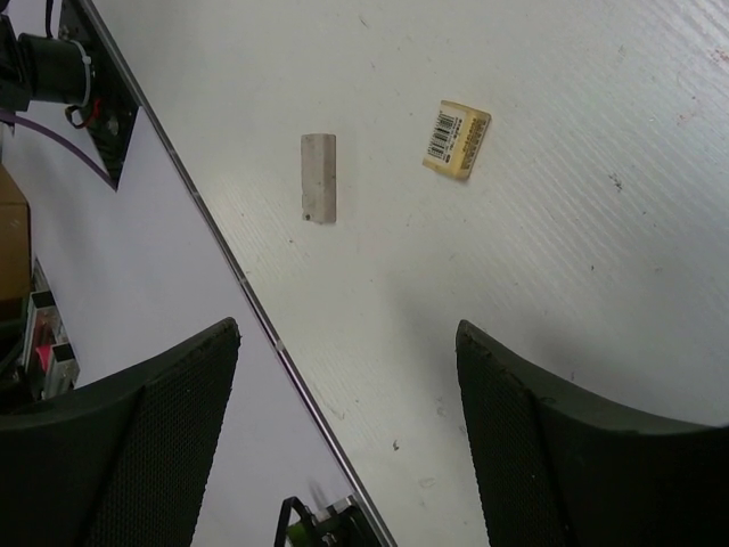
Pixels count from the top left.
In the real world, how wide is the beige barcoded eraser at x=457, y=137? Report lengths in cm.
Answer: 2.4 centimetres.
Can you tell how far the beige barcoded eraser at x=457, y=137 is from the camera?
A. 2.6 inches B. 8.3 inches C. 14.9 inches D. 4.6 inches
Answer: B
